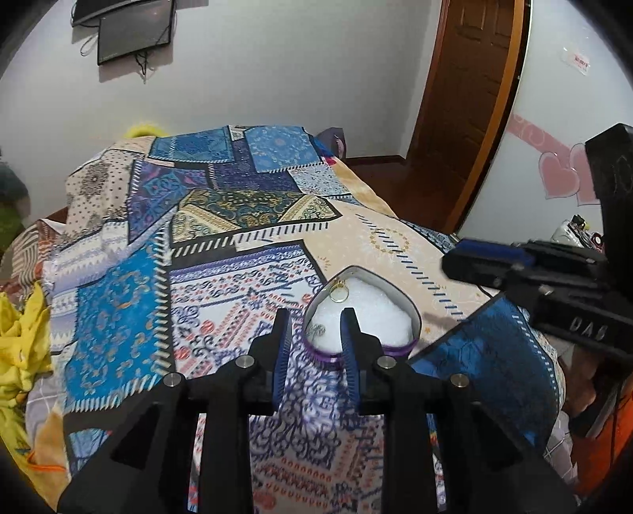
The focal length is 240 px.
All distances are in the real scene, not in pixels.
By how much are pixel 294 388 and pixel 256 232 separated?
19.6cm

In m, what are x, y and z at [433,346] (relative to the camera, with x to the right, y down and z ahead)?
(0.111, 0.088, 0.202)

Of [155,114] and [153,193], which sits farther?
[155,114]

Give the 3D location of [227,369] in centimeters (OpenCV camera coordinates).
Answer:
(-3.1, 4.0, 7.4)

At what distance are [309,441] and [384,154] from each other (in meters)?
2.264

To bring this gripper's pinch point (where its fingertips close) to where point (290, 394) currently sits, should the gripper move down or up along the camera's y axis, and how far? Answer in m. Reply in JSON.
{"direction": "down", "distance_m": 0.079}

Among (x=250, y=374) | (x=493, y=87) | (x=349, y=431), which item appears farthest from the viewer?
(x=493, y=87)

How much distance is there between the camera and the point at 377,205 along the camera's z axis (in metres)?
0.603

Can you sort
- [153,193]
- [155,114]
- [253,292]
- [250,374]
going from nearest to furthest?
[250,374]
[253,292]
[153,193]
[155,114]

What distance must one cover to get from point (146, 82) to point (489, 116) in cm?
210.8

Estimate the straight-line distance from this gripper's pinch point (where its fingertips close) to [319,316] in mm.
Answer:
84

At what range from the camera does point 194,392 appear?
63 millimetres

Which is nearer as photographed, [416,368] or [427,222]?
[416,368]

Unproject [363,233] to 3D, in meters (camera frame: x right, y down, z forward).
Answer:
(0.063, -0.030, 0.329)

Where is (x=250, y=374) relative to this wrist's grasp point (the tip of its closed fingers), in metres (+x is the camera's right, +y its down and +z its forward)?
(-0.022, 0.006, -0.057)

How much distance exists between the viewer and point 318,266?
0.286m

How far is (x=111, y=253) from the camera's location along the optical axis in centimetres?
32.2

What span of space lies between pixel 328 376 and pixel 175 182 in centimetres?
49.6

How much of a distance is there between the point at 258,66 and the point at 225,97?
0.859 feet

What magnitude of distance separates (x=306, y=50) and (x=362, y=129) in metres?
0.811

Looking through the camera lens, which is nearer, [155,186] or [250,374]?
[250,374]

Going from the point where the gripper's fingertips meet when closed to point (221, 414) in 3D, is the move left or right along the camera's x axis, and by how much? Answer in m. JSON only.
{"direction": "left", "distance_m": 0.027}

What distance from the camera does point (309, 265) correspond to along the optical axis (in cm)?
28.6

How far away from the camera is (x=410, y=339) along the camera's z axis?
178mm

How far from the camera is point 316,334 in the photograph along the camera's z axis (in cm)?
19.1

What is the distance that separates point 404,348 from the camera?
0.175 m

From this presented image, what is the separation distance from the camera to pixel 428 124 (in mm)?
1702
